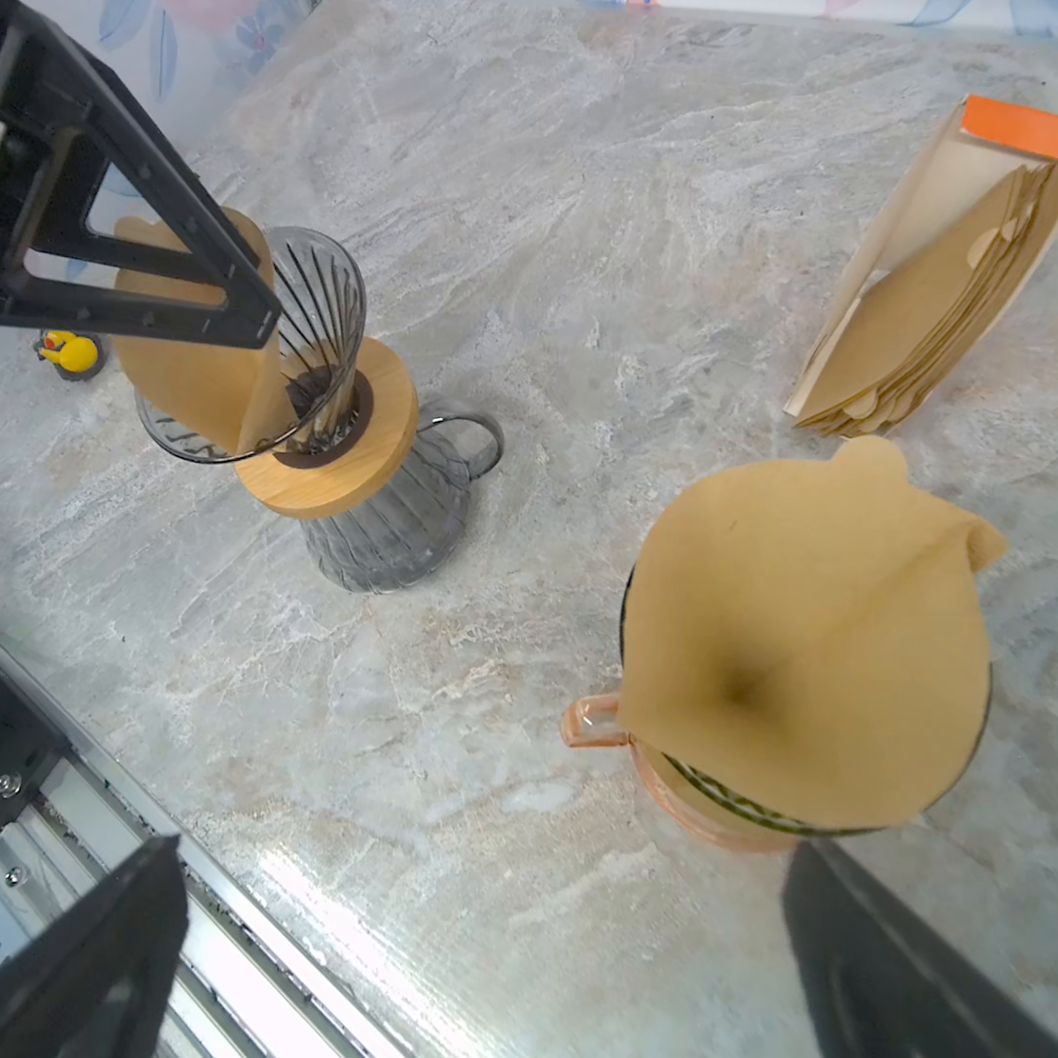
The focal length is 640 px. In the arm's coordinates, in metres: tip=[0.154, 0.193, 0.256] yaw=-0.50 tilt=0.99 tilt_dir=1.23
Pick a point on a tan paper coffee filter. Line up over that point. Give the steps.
Tan paper coffee filter: at (806, 633)
Where the gripper would land: (611, 877)
Offset right in the image: about 0.081 m
Offset up in the image: about 0.066 m
Image right, in the arm's axes = (cos(yaw), sin(yaw)) = (cos(-0.50), sin(-0.50)) = (0.878, -0.479)
Image up, in the arm's axes = (-sin(yaw), cos(yaw)) = (0.479, 0.878)
Move = offset right * image right + offset up * image up = 0.081 * (0.878, -0.479) + 0.066 * (0.479, 0.878) = (0.103, 0.019) m
Target = tip + move = (0.154, 0.193) + (0.103, 0.019) = (0.257, 0.212) m
Distance to move = sqrt(0.103^2 + 0.019^2) = 0.105 m
Lined up before moving (within 0.02 m)? 0.105 >= 0.02, so no
